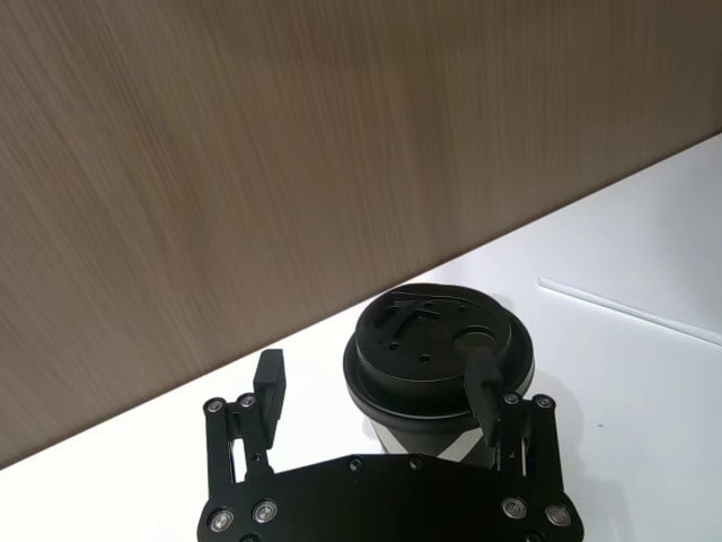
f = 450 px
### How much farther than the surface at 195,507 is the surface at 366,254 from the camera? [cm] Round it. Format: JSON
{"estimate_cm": 13}

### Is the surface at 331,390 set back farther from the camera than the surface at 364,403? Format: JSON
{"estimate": true}

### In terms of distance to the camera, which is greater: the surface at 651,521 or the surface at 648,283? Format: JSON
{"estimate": "surface at 648,283"}

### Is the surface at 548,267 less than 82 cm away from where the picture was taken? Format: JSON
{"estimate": true}

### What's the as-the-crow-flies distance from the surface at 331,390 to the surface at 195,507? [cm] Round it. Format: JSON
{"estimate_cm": 11}

